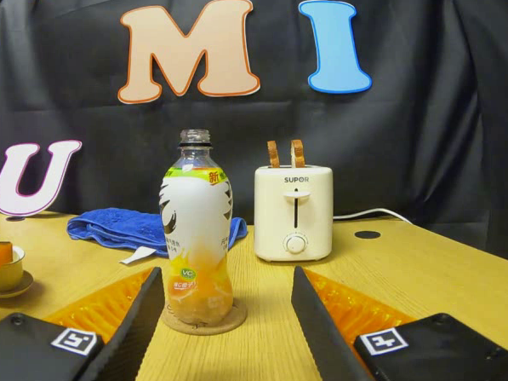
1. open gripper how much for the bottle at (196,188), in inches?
2.2
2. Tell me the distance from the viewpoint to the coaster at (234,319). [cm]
25.0
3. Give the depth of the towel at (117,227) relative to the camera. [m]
0.506
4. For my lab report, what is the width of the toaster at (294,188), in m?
0.126
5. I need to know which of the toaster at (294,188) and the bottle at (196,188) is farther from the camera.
toaster
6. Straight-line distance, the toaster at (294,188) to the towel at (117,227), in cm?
36.4
